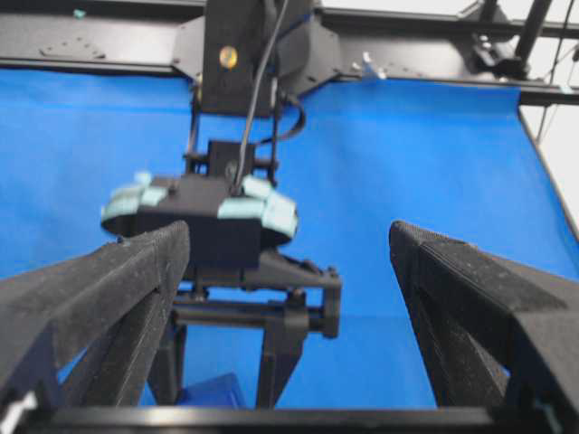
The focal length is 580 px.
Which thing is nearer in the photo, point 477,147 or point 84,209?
point 84,209

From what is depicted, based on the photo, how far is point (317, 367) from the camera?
43.8 cm

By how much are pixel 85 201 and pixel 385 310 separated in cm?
29.0

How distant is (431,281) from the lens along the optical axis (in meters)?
0.129

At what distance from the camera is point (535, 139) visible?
647 millimetres

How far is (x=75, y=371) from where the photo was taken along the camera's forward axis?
129 mm

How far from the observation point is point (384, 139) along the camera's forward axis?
0.628 metres

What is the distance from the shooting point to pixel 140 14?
2.553ft

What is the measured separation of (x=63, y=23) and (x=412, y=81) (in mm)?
455

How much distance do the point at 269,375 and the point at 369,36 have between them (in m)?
0.582

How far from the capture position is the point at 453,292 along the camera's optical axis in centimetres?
11.5

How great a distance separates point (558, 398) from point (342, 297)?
1.332 ft

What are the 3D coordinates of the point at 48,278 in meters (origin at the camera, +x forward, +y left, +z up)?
(0.111, 0.045, -0.013)

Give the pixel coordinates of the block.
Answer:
(213, 391)

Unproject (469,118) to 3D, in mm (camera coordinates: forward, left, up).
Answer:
(664, -219, 109)

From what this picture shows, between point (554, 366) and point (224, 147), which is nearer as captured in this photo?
point (554, 366)

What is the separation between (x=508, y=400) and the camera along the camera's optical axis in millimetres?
92

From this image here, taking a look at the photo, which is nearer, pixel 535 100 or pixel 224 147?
pixel 224 147
